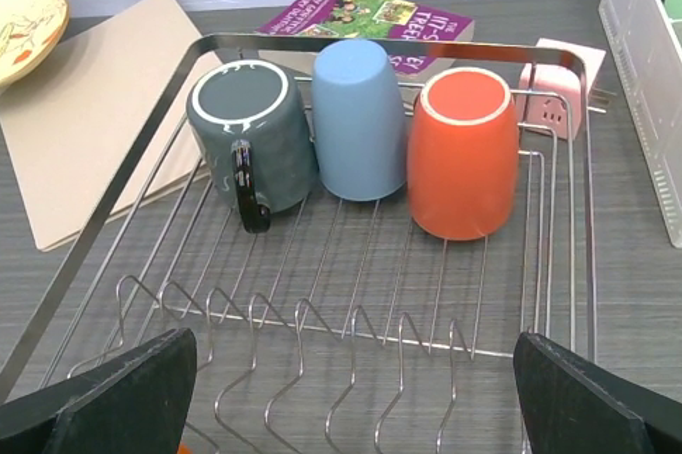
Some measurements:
<question>Please report the left/right offset of the grey mug from the gripper. Use inches.</question>
<answer>left by 3</answer>
<question>The orange cup located at (463, 156), left of the hand or right of it?</question>
<answer>right</answer>
<question>How much farther forward along the approach axis is the grey mug than the fingertips? Use inches.</question>
<answer>10</answer>
<question>What advance is still needed to bring the fingertips level with the light-blue cup located at (359, 114)? Use inches.</question>
<answer>10</answer>
